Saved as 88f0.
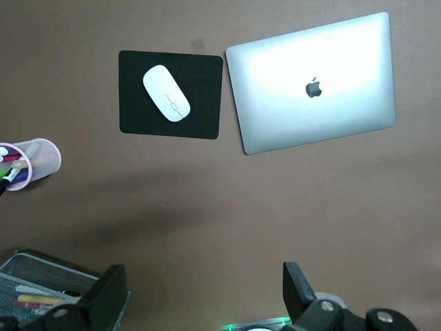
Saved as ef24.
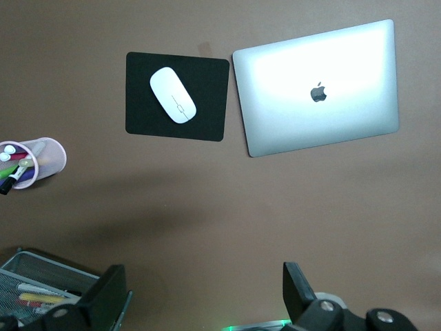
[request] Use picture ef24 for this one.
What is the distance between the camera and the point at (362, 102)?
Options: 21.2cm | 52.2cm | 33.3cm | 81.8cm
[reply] 52.2cm
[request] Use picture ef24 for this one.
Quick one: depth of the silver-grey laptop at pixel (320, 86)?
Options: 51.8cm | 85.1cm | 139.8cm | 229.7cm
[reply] 51.8cm
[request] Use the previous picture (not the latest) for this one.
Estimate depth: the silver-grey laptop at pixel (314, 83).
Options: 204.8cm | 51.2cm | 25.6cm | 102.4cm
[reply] 51.2cm
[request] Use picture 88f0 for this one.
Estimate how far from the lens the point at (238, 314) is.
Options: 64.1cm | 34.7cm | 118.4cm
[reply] 64.1cm
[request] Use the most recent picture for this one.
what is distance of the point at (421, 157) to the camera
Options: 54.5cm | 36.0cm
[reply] 54.5cm
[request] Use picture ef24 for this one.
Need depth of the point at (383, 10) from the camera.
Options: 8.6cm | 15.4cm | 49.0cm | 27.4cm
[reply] 49.0cm
